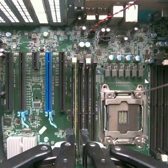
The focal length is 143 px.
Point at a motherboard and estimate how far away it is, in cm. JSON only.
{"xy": [36, 120], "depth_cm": 22.6}
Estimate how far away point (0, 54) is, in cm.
21.2
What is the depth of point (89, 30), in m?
0.224
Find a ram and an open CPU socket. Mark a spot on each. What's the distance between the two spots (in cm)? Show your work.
Ram: at (77, 98), depth ~ 22.4 cm
Open CPU socket: at (122, 114), depth ~ 22.5 cm
Offset across the image ~ 7.7 cm
Depth offset = 22.5 - 22.4 = 0.1 cm
Total distance = sqrt(offset across the image**2 + depth offset**2) = sqrt(7.7**2 + 0.1**2) = 7.7 cm
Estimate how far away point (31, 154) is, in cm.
9.1
